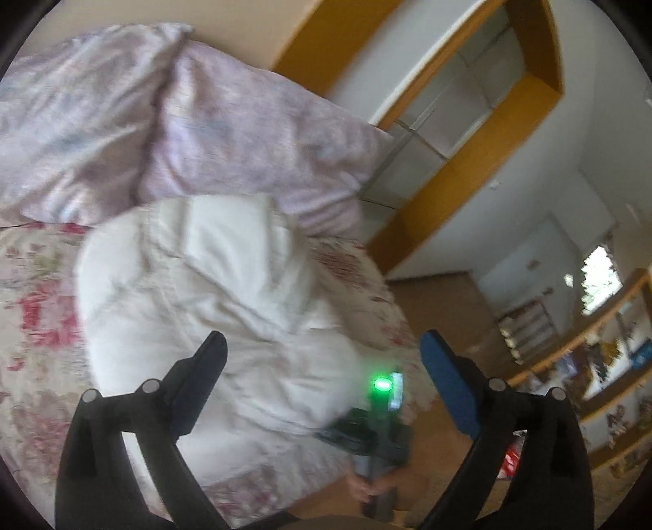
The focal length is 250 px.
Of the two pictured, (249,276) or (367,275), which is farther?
(367,275)

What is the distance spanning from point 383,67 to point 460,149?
1098mm

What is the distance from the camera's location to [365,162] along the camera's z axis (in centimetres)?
63.5

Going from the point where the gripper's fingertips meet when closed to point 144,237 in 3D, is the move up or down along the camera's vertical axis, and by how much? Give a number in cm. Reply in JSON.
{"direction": "up", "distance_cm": 6.5}

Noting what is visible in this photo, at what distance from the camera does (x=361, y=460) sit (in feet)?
0.737

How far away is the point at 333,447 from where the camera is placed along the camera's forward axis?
0.265 meters

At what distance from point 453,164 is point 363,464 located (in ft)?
5.327

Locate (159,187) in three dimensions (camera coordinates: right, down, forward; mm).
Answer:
(-304, -142, 374)

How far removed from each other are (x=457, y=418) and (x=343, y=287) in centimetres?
47.5

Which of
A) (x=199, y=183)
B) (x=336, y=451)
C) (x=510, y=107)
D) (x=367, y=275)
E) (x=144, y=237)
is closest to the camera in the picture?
(x=144, y=237)

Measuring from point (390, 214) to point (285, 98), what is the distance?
1.443 metres

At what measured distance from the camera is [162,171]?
14.38 inches

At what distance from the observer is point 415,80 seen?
1.740ft

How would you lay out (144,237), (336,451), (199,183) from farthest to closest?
(199,183)
(336,451)
(144,237)

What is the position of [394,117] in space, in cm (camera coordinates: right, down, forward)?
(20.8, -43.5, 62.6)

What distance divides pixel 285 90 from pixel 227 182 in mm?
220

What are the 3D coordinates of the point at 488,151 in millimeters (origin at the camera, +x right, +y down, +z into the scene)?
(992, -683, 1153)

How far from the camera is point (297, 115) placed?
441 mm

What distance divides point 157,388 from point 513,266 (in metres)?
4.386

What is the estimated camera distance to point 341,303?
49.8 cm

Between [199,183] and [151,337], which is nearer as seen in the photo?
[151,337]

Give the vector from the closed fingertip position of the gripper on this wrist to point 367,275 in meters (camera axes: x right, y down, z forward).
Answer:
(0.116, -0.006, 0.523)

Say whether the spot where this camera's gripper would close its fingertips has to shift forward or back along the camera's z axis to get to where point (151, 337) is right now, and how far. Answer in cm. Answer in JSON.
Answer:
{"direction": "forward", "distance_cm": 5.5}

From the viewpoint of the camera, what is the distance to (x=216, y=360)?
0.100 metres

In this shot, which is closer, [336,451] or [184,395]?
[184,395]

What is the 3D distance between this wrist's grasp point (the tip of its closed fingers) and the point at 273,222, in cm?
12.7

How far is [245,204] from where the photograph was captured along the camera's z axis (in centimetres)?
22.0
